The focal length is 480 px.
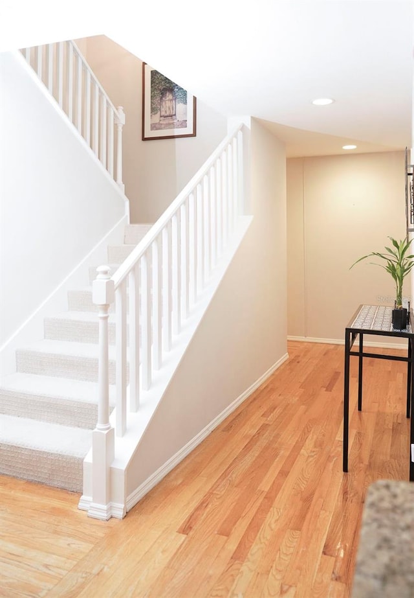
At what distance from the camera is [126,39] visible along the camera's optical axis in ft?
7.93

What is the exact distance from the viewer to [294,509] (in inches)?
89.2

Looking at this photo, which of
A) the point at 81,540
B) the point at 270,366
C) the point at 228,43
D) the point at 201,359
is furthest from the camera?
the point at 270,366

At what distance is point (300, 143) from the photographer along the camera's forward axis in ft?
16.3

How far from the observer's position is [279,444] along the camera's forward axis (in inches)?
120

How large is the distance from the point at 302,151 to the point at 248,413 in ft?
10.7

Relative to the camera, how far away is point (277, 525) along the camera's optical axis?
6.99ft

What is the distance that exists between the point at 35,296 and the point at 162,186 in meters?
2.32

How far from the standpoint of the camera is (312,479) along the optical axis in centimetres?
256

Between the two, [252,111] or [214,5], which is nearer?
[214,5]

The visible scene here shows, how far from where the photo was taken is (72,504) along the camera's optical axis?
7.49 ft

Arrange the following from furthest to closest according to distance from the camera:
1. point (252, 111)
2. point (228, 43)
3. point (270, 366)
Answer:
point (270, 366), point (252, 111), point (228, 43)

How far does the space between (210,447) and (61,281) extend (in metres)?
1.68

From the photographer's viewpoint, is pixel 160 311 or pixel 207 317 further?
pixel 207 317

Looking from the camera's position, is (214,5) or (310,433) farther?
(310,433)

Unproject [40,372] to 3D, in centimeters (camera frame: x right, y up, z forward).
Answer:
(-110, -48, 315)

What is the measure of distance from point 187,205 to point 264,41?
1025 mm

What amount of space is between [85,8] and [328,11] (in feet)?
3.49

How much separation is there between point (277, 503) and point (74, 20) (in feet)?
8.12

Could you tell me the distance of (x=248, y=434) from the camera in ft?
10.5

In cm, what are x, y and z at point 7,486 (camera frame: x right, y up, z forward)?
(-103, -96, 245)

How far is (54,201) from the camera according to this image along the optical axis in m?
3.52

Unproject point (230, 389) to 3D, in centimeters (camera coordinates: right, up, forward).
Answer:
(18, -69, 362)
